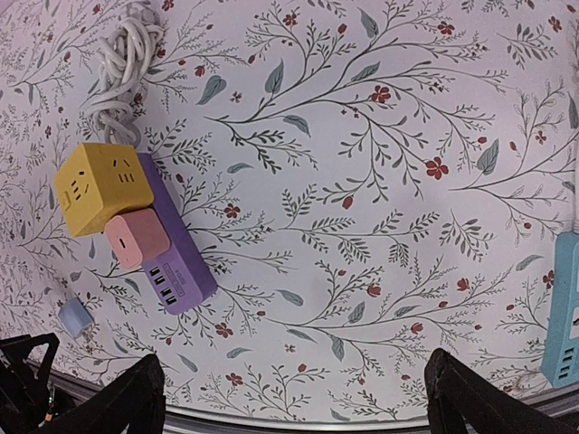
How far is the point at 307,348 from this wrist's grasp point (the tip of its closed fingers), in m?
0.200

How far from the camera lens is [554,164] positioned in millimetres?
205

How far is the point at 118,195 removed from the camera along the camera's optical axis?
0.210m

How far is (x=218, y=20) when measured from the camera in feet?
0.830

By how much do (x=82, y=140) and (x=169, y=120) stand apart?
0.442ft

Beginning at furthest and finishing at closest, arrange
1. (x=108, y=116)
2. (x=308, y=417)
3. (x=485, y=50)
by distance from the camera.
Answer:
(x=308, y=417), (x=108, y=116), (x=485, y=50)

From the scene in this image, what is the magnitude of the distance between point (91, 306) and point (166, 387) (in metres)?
0.143

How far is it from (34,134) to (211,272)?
342 mm

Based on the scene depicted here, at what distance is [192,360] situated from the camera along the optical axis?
1.019 ft

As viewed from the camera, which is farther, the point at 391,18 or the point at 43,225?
the point at 43,225

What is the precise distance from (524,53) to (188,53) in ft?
1.044

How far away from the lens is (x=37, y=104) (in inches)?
12.67

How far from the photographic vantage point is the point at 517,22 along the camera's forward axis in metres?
0.193

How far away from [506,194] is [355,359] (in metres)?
0.203

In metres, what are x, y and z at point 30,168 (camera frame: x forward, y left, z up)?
(0.338, 0.383, 0.069)

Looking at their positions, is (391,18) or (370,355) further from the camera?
(370,355)

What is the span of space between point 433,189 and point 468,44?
0.440ft

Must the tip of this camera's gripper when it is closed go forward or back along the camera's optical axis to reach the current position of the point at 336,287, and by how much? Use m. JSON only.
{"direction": "forward", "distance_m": 0.171}

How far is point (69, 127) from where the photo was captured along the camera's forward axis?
1.016 feet

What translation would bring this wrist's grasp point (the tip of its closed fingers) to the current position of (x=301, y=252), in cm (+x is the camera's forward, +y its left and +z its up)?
(17.3, -0.8, 2.0)

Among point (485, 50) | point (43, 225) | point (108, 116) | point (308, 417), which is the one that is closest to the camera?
point (485, 50)

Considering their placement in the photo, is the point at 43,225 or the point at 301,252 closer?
the point at 301,252

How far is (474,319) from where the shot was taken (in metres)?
0.240

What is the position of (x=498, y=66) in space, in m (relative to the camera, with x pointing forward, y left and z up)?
(0.206, -0.180, 0.130)

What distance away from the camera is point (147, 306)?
0.313 meters

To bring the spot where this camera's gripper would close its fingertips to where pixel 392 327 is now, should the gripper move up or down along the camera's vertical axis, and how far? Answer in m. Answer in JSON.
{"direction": "down", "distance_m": 0.049}

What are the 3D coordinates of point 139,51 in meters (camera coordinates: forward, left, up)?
(0.244, 0.145, 0.158)
